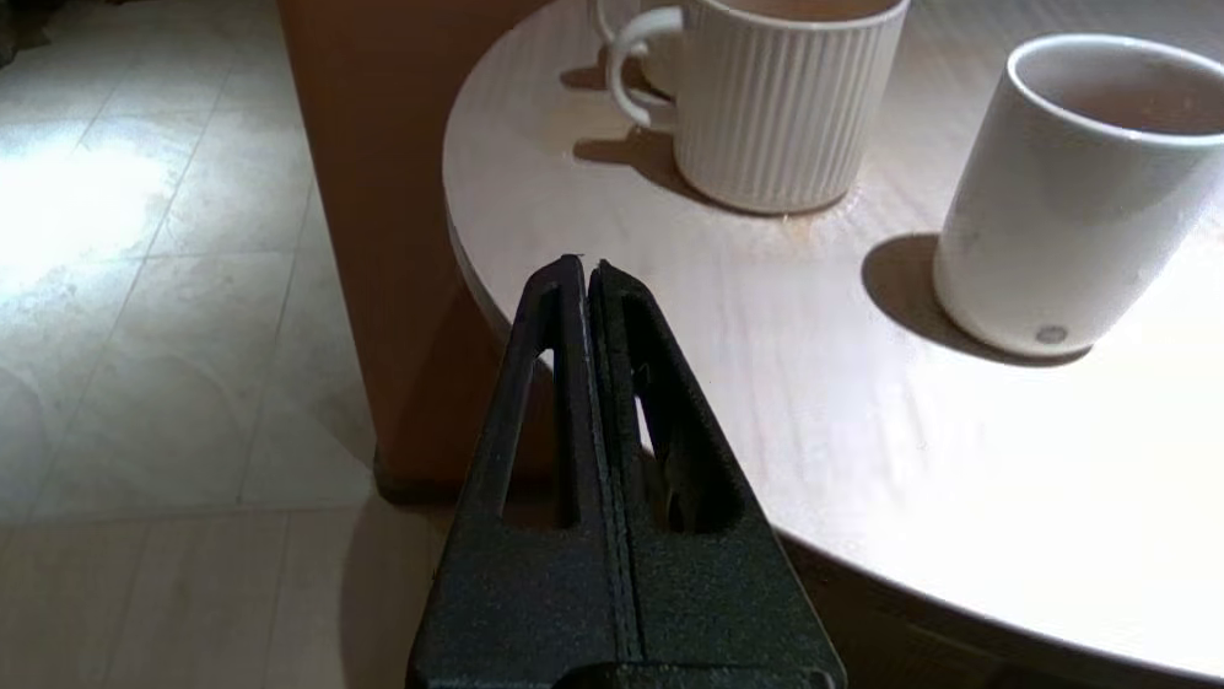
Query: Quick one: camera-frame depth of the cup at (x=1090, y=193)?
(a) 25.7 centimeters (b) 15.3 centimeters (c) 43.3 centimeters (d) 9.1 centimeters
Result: (a) 25.7 centimeters
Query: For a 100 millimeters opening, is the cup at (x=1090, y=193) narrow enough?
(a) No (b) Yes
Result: (b) Yes
